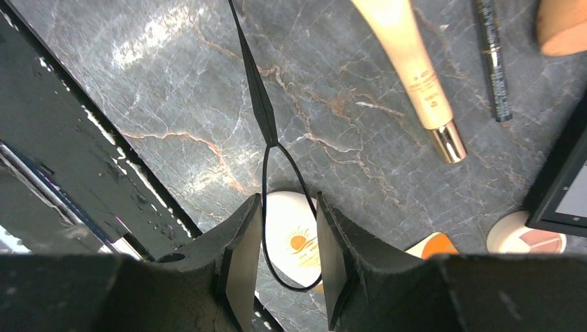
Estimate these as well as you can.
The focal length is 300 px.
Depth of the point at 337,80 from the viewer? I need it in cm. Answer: Close to 19.0 centimeters.
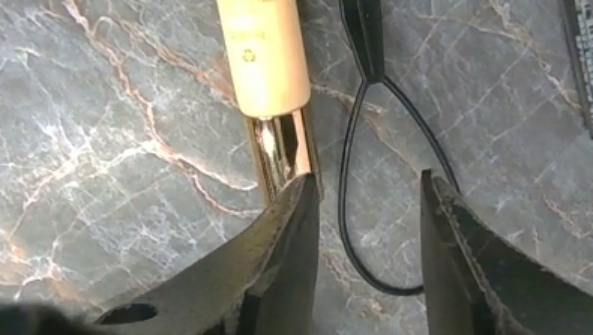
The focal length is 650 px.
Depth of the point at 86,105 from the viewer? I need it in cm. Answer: Close to 17.9 centimeters.
